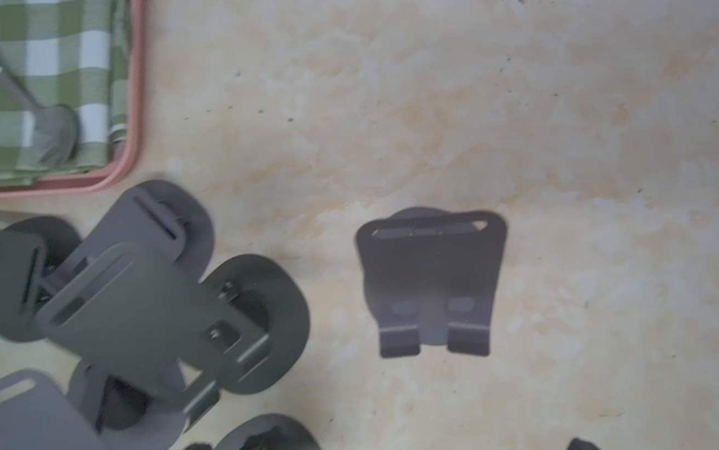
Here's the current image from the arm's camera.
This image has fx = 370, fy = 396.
If I'm looking through this camera, how far away is the spot at pixel (281, 179), in cm? A rough figure will do.
=> Approximately 27 cm
Looking at this photo, is the spot at pixel (114, 139) farther from the camera than the spot at pixel (168, 336)? Return a boolean.
=> True
What distance separates the spot at pixel (168, 336) from the spot at pixel (236, 406), in cm? A rough figure will do.
=> Approximately 10 cm
I need to know: is the spot at pixel (476, 391) over 60 cm from the camera? Return a boolean.
=> False
